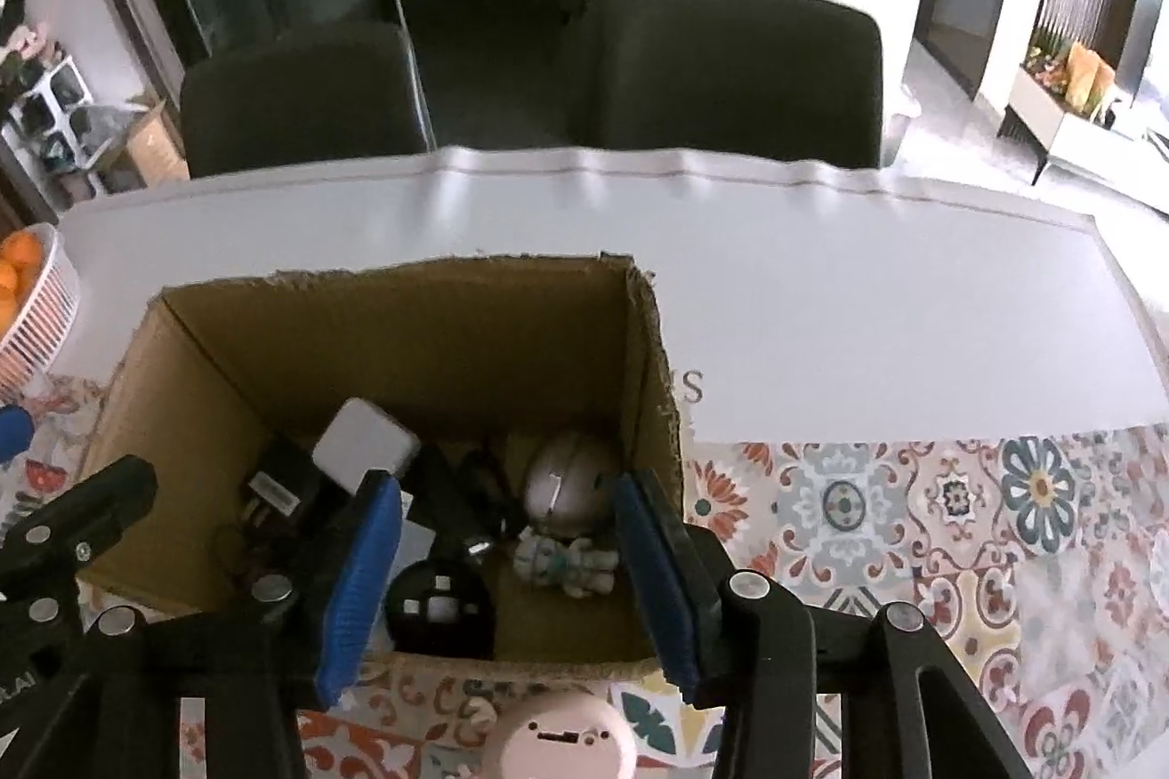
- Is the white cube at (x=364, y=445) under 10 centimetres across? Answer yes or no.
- yes
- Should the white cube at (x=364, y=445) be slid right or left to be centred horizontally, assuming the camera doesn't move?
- right
